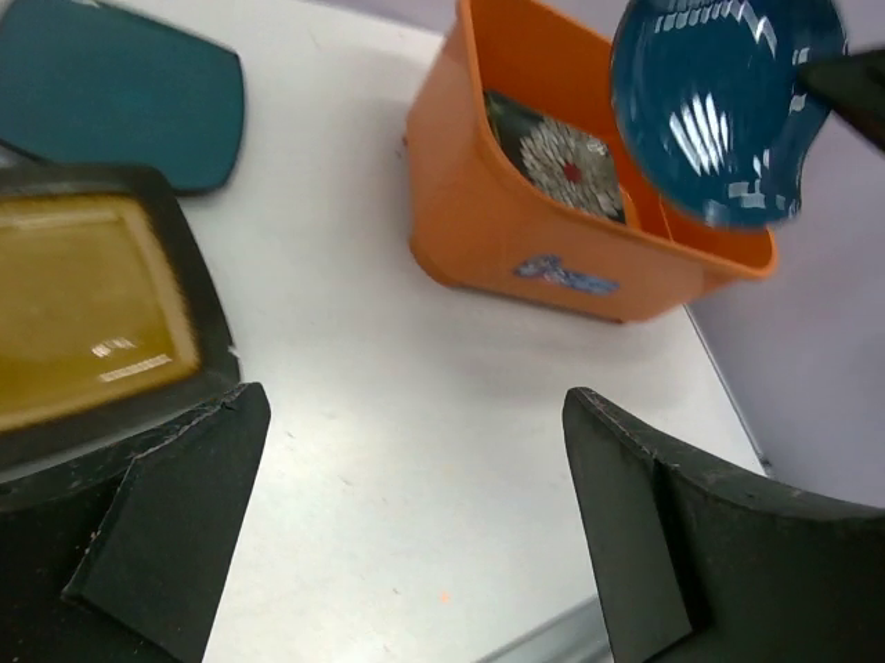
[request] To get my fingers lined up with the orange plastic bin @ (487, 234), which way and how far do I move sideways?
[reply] Right by 5.0 centimetres.
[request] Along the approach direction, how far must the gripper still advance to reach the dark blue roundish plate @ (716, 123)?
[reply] 22.7 centimetres.
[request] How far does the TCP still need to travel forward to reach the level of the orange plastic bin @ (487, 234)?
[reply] 27.5 centimetres.
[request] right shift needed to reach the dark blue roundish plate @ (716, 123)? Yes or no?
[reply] Yes.
